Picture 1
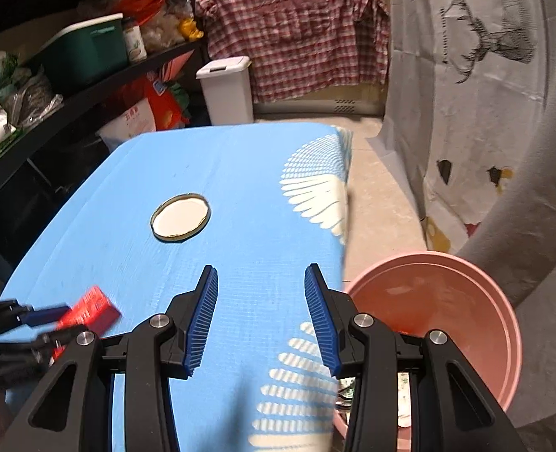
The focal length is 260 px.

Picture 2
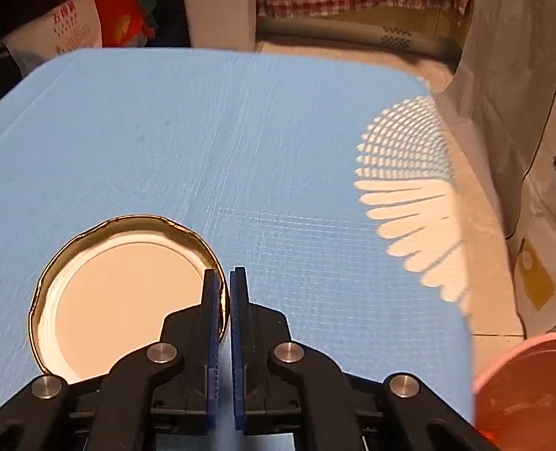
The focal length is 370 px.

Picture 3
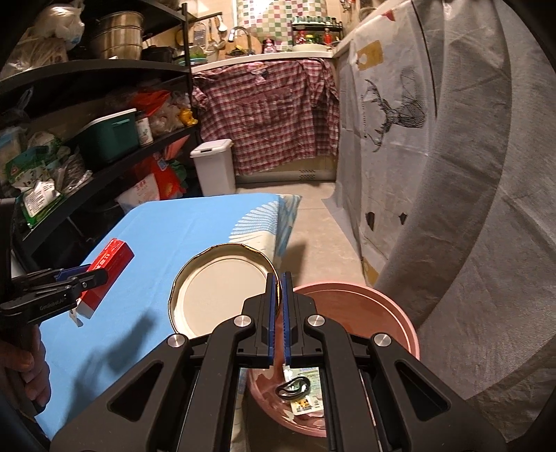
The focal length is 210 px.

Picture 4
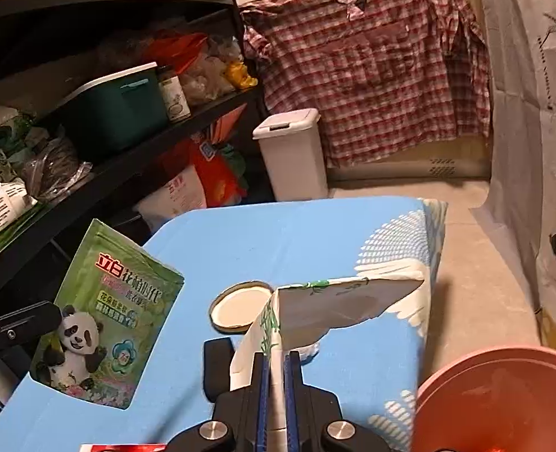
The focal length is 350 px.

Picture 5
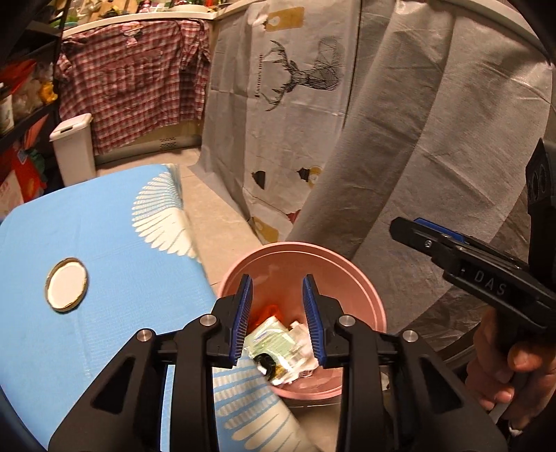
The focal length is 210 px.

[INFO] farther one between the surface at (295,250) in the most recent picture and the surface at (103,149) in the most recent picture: The surface at (103,149) in the most recent picture.
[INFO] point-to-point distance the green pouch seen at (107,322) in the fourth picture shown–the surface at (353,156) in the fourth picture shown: 1141 mm.
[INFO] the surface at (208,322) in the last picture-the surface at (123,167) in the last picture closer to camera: The surface at (208,322) in the last picture.
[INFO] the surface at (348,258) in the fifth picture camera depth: 431 mm.
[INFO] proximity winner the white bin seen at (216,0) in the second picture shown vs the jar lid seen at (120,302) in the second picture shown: The jar lid.
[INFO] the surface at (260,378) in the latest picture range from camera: 161 mm.
